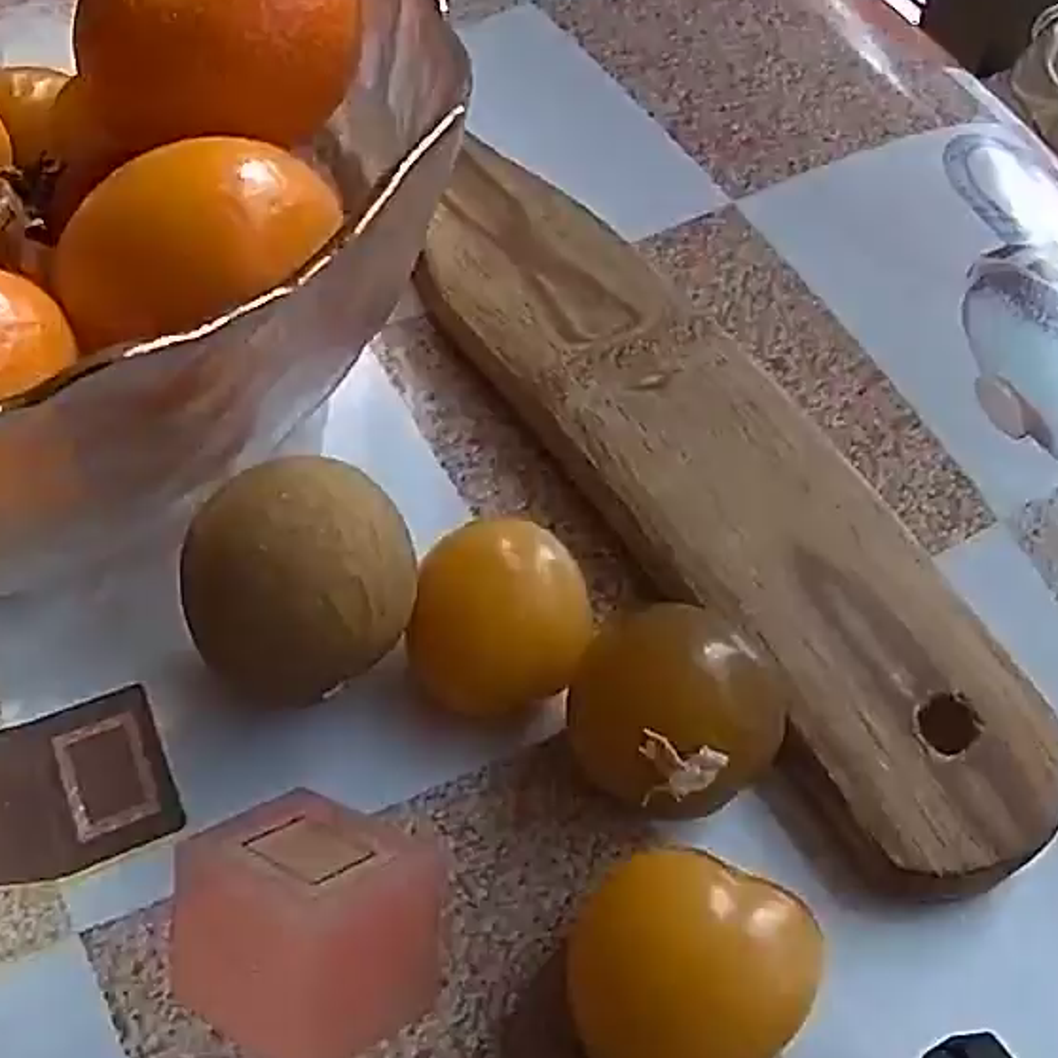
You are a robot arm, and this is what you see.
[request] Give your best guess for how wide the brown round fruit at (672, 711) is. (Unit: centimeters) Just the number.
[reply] 2.2
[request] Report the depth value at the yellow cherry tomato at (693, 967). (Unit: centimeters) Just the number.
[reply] 10.1
